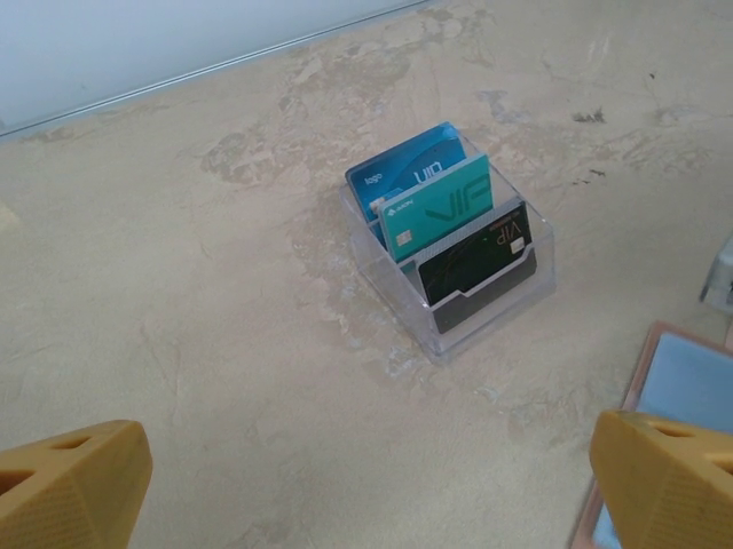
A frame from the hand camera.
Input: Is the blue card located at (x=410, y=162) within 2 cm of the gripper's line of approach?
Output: nope
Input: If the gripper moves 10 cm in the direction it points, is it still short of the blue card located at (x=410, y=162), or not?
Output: yep
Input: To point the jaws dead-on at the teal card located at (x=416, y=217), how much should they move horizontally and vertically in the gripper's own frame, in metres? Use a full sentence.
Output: Aligning the claw with the teal card located at (x=416, y=217) in gripper coordinates takes 0.033 m to the right and 0.024 m down.
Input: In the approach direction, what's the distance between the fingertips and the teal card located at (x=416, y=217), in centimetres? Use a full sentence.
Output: Along the gripper's pointing direction, the teal card located at (x=416, y=217) lies ahead of the fingertips by 20.6 cm.
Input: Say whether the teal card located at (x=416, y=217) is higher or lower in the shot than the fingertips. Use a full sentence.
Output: The teal card located at (x=416, y=217) is higher in the shot.
